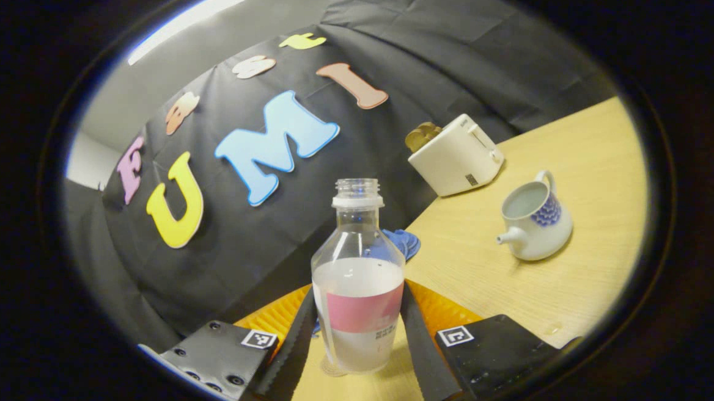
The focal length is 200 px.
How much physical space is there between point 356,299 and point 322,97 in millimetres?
714

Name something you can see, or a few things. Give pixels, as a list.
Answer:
- table (572, 293)
- lidless teapot (535, 218)
- uncapped water bottle (359, 281)

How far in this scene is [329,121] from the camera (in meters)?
0.599

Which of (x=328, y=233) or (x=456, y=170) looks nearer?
(x=456, y=170)

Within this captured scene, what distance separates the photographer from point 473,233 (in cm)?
29.3

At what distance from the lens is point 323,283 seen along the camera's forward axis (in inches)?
4.05

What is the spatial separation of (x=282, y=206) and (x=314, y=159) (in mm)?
191

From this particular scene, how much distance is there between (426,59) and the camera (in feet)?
1.791

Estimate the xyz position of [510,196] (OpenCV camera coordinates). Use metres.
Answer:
(0.166, -0.005, 0.163)

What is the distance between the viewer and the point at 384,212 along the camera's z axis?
59.5 cm

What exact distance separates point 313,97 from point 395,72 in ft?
1.226

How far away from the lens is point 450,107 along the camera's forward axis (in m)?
0.617

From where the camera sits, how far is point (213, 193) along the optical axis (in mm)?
531

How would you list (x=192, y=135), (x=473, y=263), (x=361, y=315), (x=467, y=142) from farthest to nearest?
(x=192, y=135)
(x=467, y=142)
(x=473, y=263)
(x=361, y=315)

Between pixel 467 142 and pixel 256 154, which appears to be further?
pixel 256 154

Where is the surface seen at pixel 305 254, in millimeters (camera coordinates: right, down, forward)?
(-154, 187, 555)

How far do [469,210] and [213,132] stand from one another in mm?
861

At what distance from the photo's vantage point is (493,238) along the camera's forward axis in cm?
23.7
